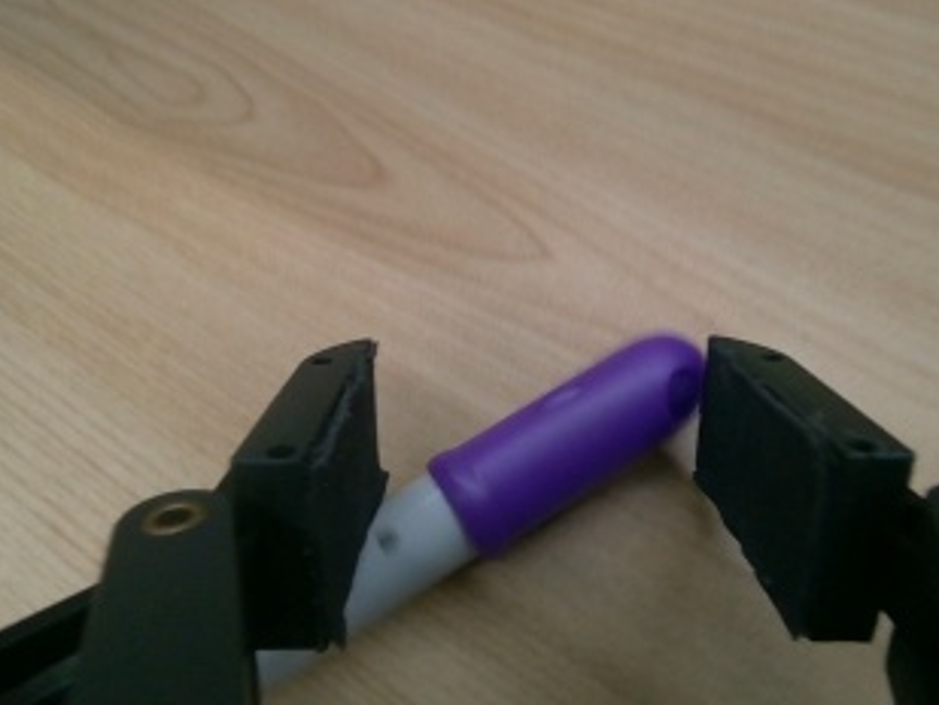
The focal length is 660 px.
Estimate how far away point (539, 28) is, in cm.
16.0
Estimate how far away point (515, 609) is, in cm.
10.3
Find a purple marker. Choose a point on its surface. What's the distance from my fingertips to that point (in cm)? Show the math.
Where the fingertips would meet: pixel (537, 391), depth ≈ 11.2 cm
Purple marker: pixel (502, 484), depth ≈ 9.8 cm
Forward = object depth - fingertip depth = 9.8 - 11.2 = -1.4 cm
Right of the fingertips ≈ -0.6 cm
Down from the fingertips ≈ 1.3 cm
Total distance = sqrt(forward^2 + right^2 + down^2) = sqrt((-1.4)^2 + (-0.6)^2 + 1.3^2) = 2.0 cm
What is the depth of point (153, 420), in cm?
11.7
